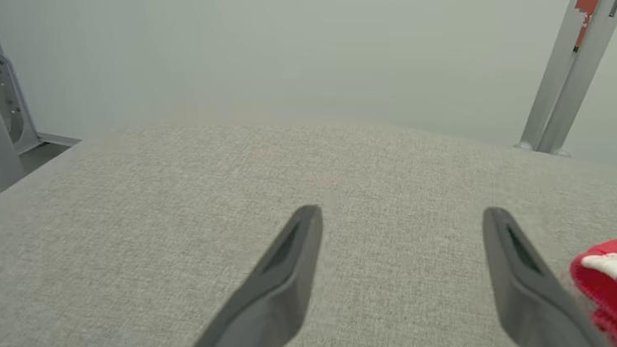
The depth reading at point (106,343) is 20.0 centimetres.
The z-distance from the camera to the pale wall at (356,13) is 64.4 centimetres.
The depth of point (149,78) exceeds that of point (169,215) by 53.7 centimetres.
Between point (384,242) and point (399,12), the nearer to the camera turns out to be point (384,242).
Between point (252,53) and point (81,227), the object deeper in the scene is point (252,53).
